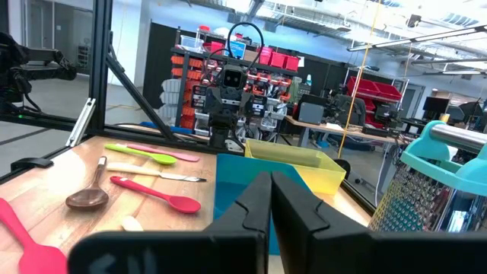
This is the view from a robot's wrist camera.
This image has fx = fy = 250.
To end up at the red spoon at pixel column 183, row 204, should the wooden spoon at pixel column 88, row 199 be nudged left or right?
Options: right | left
right
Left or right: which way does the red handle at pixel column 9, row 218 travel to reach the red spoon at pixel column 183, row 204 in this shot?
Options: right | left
right
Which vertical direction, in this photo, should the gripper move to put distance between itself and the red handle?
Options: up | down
up
